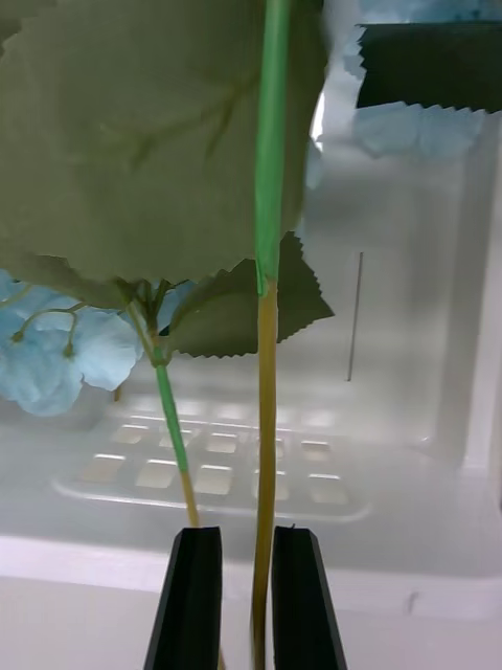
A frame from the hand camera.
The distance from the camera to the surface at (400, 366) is 24.0 centimetres.
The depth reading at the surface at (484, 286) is 20.8 centimetres.
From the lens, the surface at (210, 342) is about 23.6 centimetres away.
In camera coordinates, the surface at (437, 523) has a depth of 15.9 centimetres.
